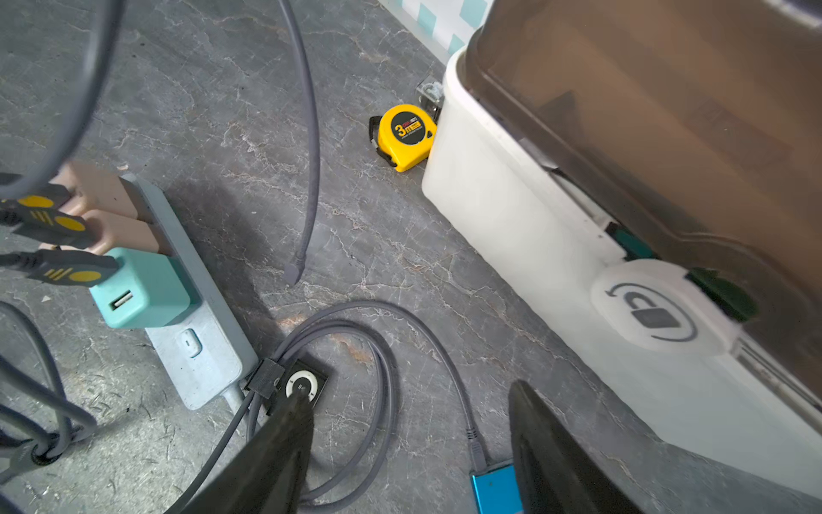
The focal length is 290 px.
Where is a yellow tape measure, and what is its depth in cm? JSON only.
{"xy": [406, 127], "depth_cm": 28.2}
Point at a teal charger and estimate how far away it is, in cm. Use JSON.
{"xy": [141, 298], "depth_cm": 16.4}
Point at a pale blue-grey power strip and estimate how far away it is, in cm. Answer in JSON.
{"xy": [206, 354], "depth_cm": 20.1}
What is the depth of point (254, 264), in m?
0.249
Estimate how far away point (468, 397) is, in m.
0.243
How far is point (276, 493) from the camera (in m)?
0.075
